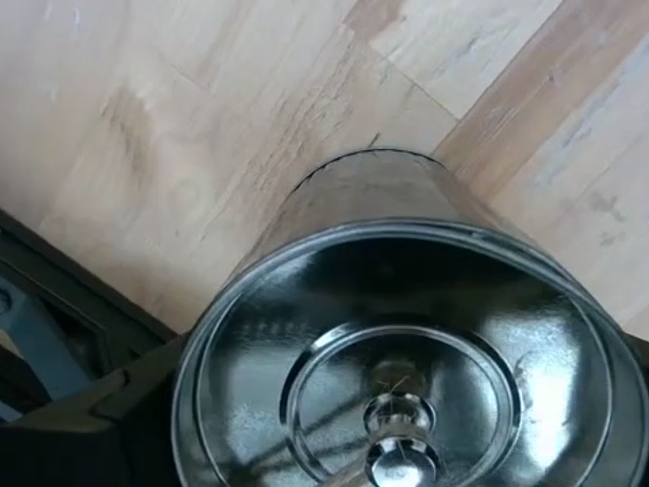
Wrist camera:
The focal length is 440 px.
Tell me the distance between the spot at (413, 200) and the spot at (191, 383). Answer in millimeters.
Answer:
48 mm
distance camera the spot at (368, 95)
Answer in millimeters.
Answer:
139 mm
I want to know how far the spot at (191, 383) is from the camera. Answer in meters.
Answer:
0.074 m
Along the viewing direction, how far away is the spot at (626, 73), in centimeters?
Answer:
12.6 cm
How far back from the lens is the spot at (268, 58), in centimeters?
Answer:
14.0 cm
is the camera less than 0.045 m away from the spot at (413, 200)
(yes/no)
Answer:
No
